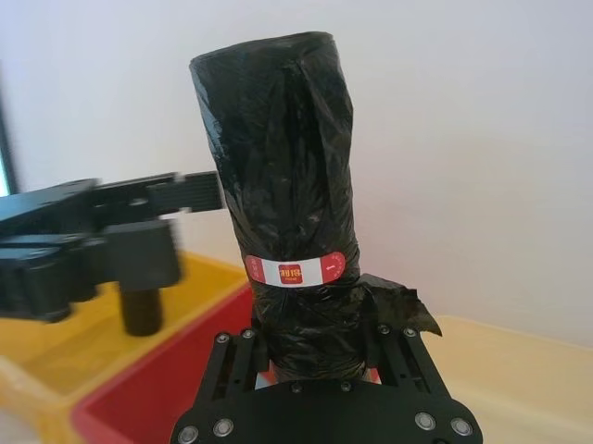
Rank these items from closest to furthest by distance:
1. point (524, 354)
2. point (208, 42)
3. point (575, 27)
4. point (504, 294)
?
point (575, 27) < point (524, 354) < point (504, 294) < point (208, 42)

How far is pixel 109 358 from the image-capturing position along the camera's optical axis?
39.0 centimetres

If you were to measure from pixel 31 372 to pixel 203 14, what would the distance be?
0.452 metres

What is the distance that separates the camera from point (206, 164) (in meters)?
0.526

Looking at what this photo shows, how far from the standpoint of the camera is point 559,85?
31.8cm

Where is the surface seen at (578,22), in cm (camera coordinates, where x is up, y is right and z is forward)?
(16.5, 23.3, 30.0)

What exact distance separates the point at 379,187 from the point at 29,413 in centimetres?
38.8

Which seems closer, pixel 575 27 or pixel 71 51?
pixel 575 27

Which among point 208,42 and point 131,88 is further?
point 131,88

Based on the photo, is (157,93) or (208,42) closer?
(208,42)

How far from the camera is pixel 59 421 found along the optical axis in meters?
0.262

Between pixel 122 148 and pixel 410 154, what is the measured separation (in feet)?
1.514

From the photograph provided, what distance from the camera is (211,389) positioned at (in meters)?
0.122

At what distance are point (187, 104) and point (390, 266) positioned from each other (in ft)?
1.156

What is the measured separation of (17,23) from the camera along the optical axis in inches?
25.03

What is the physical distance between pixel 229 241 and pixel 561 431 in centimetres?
43.2

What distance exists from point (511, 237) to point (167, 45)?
493 millimetres

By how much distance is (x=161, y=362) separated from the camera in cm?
30.6

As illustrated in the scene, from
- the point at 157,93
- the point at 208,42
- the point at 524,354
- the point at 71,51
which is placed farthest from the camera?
the point at 71,51

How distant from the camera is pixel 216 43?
1.523 ft

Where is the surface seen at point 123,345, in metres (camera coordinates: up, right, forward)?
(-0.140, -0.195, 0.410)

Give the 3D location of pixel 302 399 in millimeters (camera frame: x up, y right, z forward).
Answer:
(-52, 2, 107)

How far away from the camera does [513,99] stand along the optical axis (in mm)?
336
